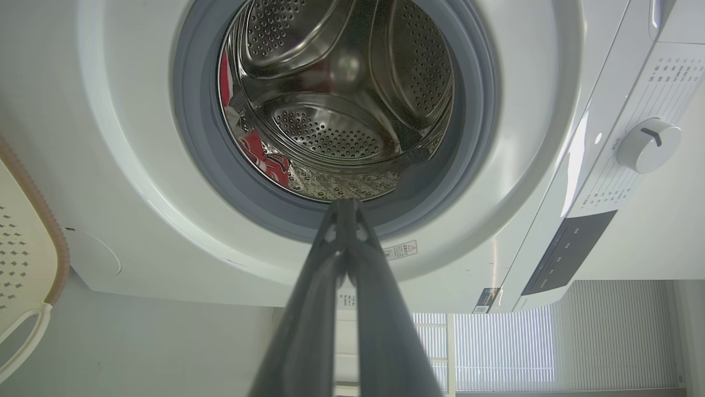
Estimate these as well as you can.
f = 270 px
Operator: the spot at (448, 232) further from lens than the spot at (585, 45)
Robot: yep
Operator: Please report the distance between the lens and the spot at (472, 80). No need to be exact.
Robot: 26 cm
Operator: Distance of the spot at (417, 223) from the lens? No need to be exact.
Robot: 37 cm
Operator: How far would I have to move to get from the spot at (562, 49) to the spot at (448, 232) in a straight line? No need to be exact.
Robot: 24 cm
